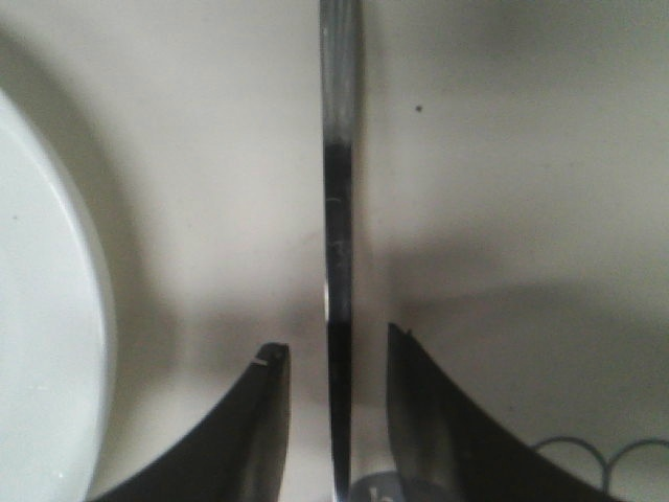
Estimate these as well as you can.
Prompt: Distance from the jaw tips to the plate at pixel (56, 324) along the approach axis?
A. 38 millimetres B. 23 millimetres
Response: B. 23 millimetres

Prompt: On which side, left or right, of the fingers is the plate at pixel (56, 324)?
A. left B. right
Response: A. left

